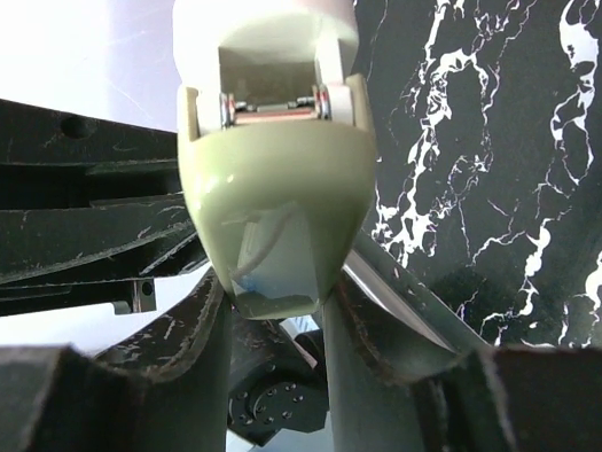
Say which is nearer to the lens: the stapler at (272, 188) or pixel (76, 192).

stapler at (272, 188)

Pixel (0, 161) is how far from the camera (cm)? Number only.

12.4

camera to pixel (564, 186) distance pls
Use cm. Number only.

23.1

